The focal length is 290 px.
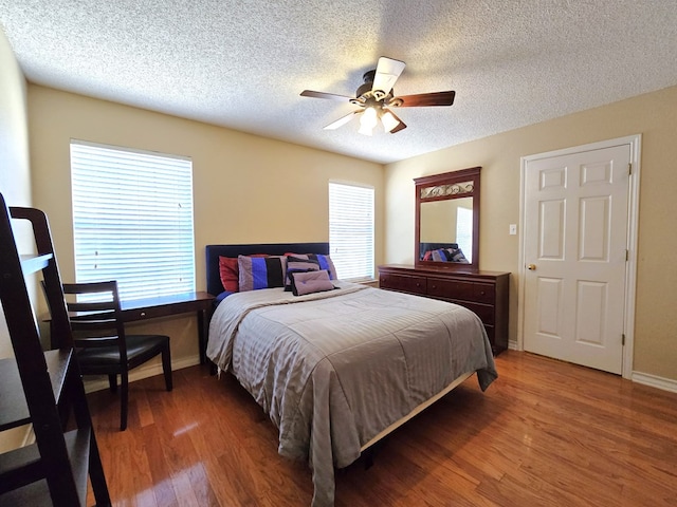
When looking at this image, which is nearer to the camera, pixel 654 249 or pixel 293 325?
pixel 293 325

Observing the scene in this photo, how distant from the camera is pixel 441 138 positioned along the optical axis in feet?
11.6

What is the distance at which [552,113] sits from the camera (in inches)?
112

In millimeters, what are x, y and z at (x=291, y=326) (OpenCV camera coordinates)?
(-291, 454, 1788)

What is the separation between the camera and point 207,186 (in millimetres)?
3062

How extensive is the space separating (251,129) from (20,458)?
3.12 meters

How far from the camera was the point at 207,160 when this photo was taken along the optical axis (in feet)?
10.0

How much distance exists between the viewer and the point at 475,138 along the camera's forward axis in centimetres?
355

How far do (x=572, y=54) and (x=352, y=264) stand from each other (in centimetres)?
329

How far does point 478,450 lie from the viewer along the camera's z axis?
175 cm

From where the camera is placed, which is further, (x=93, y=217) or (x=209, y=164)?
(x=209, y=164)

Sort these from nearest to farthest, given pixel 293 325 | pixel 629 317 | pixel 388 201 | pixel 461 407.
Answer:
pixel 293 325 → pixel 461 407 → pixel 629 317 → pixel 388 201

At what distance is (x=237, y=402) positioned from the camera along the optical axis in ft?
7.50

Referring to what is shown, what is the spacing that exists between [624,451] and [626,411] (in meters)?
0.57

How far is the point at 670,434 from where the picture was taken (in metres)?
1.87

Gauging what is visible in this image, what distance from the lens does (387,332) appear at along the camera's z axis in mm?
1757

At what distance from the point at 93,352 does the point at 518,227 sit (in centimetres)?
413

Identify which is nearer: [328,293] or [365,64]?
[365,64]

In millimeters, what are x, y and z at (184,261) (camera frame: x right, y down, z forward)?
(-1582, 82, 2977)

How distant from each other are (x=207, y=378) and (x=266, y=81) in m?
2.62

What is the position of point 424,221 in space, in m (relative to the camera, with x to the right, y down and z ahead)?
(1.24, -0.46, 4.17)

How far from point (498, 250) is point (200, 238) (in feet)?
11.1

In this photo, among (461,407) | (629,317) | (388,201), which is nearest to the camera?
(461,407)
